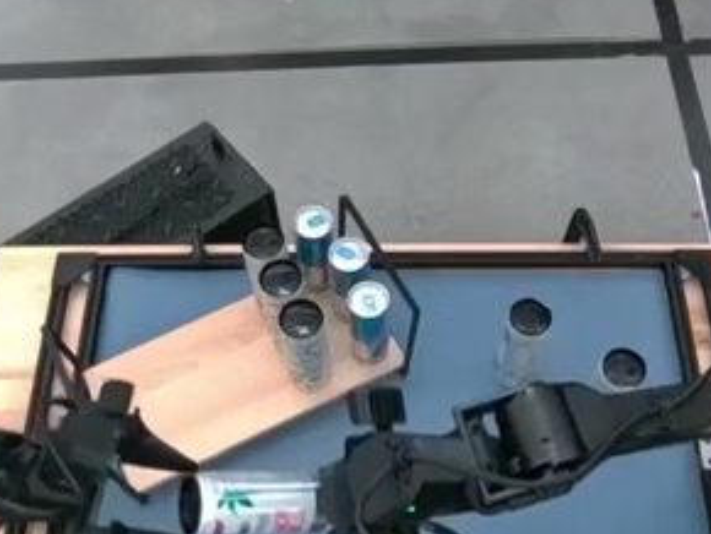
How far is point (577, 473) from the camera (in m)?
0.539
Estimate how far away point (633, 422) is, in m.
0.573
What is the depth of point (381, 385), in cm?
67.7
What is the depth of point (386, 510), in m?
0.536
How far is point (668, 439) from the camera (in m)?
0.602
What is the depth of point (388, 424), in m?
0.680
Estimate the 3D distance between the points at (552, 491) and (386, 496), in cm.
11.6
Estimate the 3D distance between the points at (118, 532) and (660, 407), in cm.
42.9
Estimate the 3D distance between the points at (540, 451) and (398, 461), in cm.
9.8
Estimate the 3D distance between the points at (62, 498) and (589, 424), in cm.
40.4
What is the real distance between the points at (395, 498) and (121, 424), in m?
0.281
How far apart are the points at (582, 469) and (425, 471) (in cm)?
11.6
